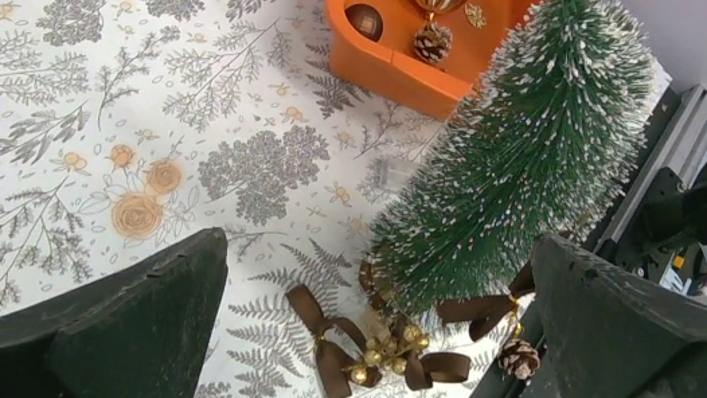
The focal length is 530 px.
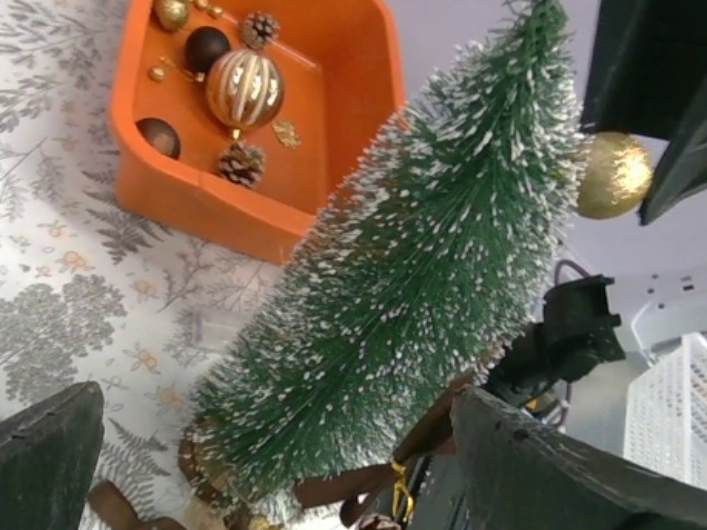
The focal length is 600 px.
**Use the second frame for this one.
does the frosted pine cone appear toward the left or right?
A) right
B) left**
B

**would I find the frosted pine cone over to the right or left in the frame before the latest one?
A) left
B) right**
B

